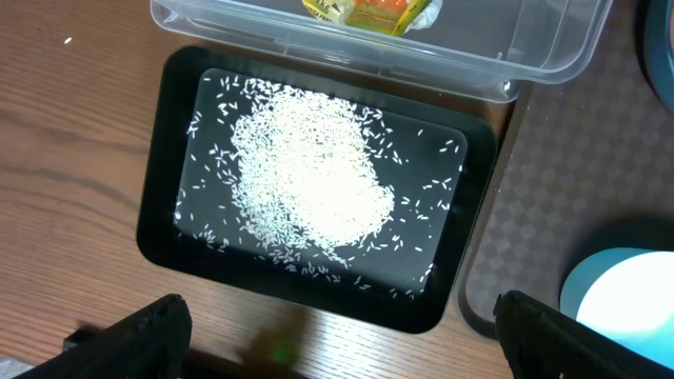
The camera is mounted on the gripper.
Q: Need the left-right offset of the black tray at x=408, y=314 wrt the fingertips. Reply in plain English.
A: Estimate: 6.3 centimeters to the right.
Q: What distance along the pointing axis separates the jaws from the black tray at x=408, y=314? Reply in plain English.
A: About 16.0 centimeters along the axis.
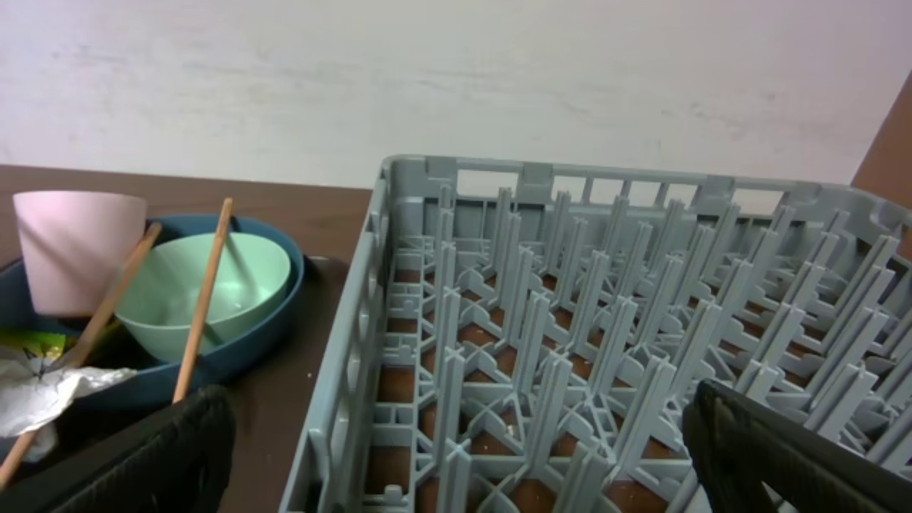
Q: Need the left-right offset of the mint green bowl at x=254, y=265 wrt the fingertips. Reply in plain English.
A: Estimate: 16.2 centimeters to the left.
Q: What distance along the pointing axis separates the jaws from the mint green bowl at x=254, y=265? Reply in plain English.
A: About 26.3 centimeters along the axis.
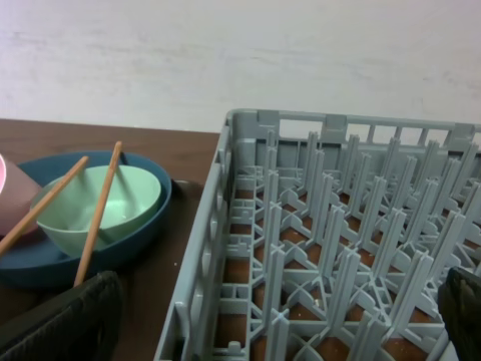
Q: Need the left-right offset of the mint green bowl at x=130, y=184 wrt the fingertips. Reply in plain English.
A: Estimate: 16.9 centimeters to the left.
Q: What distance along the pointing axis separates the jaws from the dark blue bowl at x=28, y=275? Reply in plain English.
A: About 12.5 centimeters along the axis.
